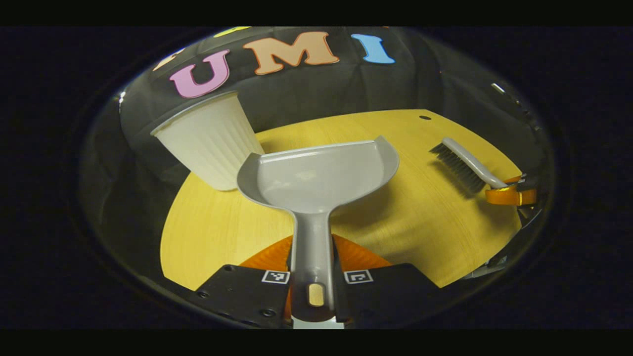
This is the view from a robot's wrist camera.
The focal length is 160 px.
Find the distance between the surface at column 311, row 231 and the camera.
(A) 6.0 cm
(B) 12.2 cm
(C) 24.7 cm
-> B
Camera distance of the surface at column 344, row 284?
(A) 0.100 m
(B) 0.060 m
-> B
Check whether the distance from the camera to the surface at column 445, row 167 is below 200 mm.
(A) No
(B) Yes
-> A
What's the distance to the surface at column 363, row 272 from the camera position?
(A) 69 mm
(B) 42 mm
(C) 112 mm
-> A
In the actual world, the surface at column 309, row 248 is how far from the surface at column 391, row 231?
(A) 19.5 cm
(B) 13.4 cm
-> B
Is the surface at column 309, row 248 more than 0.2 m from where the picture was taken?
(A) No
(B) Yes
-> A
